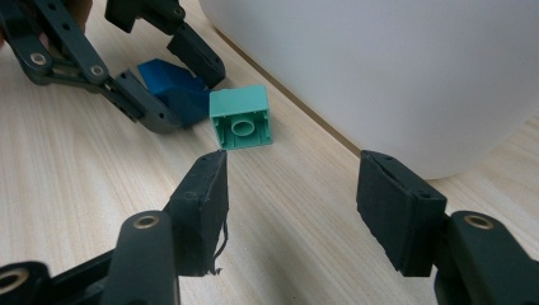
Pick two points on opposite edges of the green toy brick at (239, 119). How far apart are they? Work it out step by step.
Actual span ≈ 3.6 cm
Opposite edges: (236, 89), (243, 147)
Span in pixels = √((243 − 236)² + (147 − 89)²) = 58 px
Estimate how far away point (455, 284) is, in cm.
6.0
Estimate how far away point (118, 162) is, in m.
0.171
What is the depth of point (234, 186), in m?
0.156
